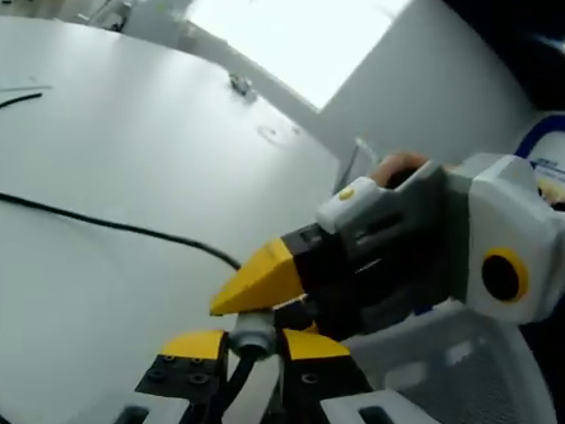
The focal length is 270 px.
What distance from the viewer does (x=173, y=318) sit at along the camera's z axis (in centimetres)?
22.3

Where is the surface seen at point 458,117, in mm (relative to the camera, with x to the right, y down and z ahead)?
(1503, -771, 1811)

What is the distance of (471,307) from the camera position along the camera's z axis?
113mm

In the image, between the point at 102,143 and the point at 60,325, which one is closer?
the point at 60,325

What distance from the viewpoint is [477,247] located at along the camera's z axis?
99 millimetres

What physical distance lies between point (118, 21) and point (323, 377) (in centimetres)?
250.7

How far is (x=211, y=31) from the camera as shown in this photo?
205.1cm

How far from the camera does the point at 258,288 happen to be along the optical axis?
4.49 inches

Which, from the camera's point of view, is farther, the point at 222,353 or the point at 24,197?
the point at 24,197

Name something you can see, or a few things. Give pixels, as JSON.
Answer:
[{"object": "small grey cable gland", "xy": [248, 343]}]

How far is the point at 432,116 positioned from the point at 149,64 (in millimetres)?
2055

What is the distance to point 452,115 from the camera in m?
1.821

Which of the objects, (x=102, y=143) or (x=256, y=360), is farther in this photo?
(x=102, y=143)

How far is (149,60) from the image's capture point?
2.571 feet

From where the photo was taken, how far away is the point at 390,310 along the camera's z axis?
0.132 meters

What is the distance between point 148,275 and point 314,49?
2.262 metres

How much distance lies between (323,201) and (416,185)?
703 mm

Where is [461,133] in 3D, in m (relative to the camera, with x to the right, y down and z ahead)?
(1.529, -0.649, 1.842)
